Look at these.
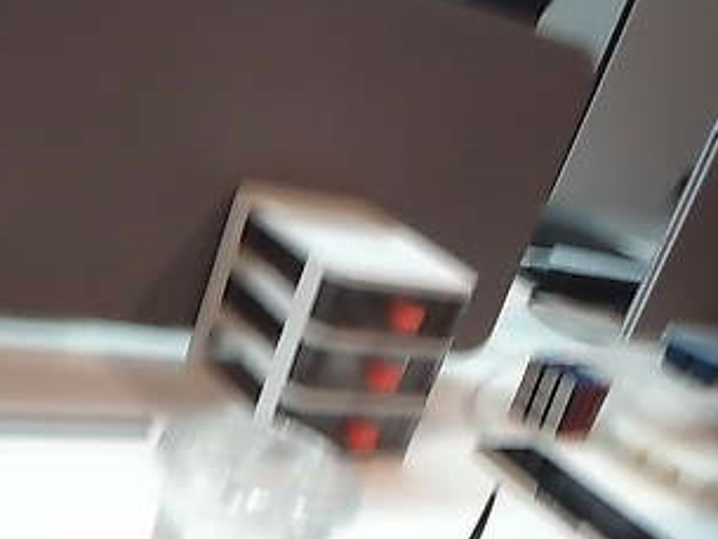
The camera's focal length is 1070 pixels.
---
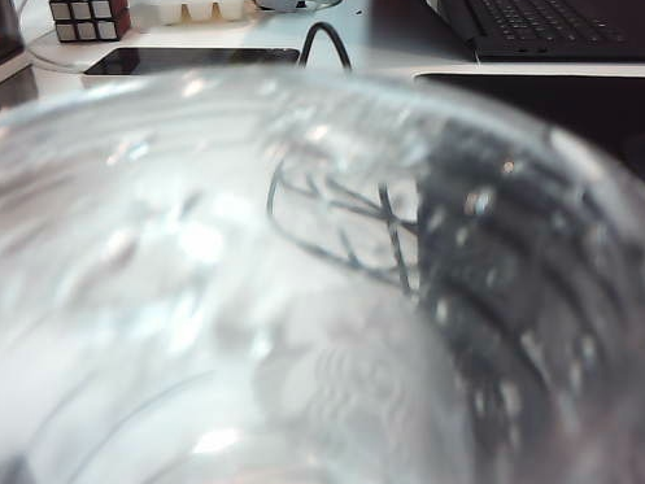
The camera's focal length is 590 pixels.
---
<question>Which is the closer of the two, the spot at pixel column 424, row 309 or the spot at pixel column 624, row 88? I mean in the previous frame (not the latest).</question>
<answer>The spot at pixel column 424, row 309</answer>
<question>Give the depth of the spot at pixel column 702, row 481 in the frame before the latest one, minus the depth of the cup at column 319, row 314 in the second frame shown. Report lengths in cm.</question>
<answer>71 cm</answer>
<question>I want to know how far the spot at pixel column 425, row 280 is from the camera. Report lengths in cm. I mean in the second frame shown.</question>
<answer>27 cm</answer>
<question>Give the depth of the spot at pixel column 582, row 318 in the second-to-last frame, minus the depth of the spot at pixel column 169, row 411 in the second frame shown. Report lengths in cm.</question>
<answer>127 cm</answer>
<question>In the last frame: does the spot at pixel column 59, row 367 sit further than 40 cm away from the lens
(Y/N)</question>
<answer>N</answer>
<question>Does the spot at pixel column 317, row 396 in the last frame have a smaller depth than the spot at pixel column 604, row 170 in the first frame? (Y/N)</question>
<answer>Y</answer>
